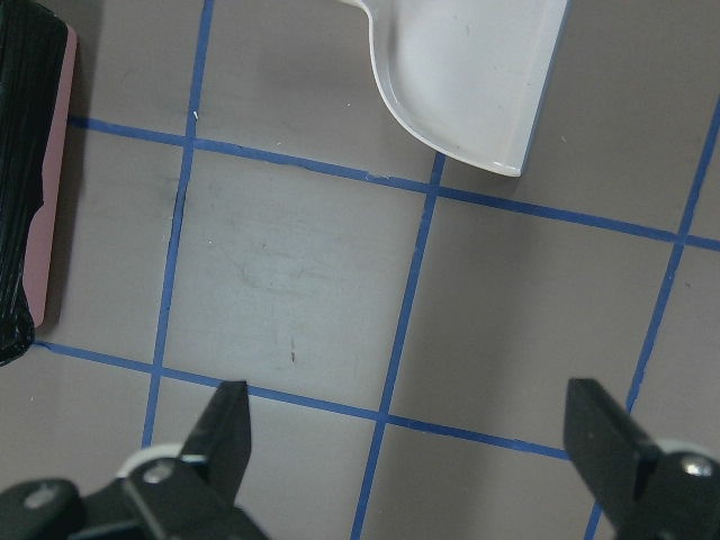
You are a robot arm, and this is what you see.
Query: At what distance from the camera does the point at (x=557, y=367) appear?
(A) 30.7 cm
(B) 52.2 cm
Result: B
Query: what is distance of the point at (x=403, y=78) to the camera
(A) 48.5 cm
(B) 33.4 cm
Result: A
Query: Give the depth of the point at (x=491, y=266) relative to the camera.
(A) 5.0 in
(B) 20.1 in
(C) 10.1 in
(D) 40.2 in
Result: B
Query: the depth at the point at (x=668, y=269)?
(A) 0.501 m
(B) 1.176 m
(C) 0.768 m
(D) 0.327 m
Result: A
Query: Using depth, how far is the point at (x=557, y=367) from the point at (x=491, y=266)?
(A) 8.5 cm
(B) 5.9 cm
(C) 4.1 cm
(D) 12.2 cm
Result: D
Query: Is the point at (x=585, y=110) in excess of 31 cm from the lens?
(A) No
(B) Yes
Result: B
